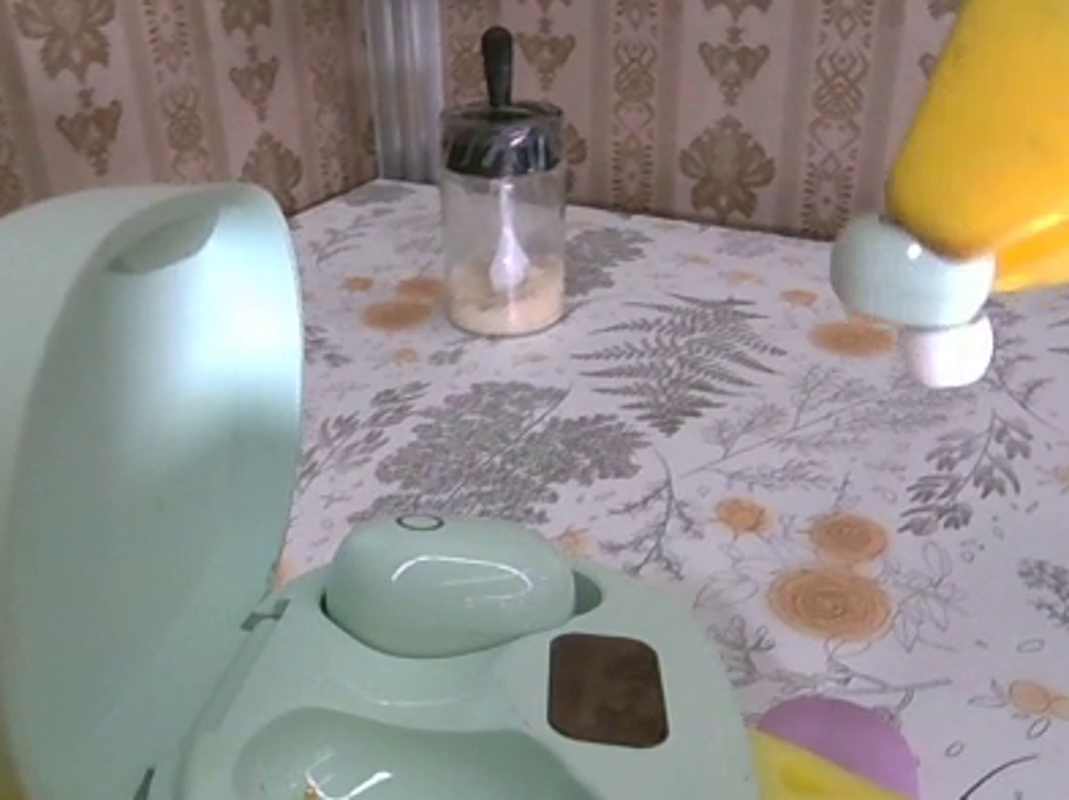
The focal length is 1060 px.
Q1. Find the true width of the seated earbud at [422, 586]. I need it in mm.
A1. 11mm.

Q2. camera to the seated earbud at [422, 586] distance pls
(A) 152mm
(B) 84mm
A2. B

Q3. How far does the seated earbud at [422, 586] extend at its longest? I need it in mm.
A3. 20mm.

